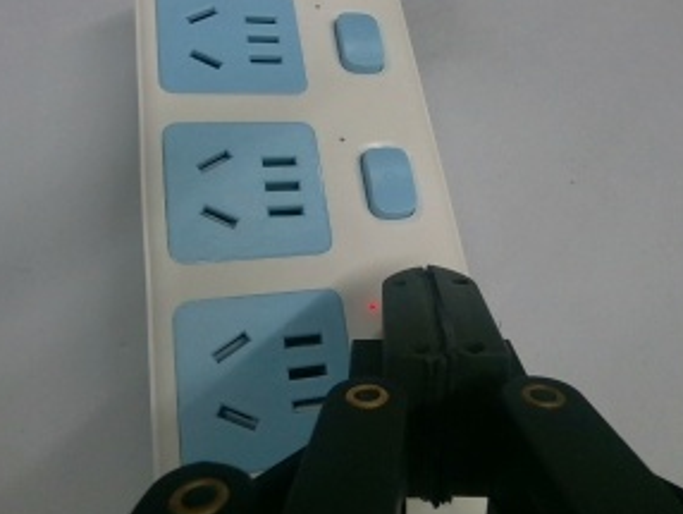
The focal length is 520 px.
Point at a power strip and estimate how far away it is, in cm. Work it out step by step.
Location: (297, 202)
Edge pixels: (147, 235), (452, 222)
Span in the image = √((452 − 147)² + (235 − 222)²) = 305 px
Actual span ≈ 6.8 cm
Depth = focal length × actual span ÷ span in the image = 520 × 6.8 ÷ 305 = 11.6 cm
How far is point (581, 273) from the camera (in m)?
0.16
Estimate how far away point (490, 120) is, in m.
0.18
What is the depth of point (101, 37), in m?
0.15
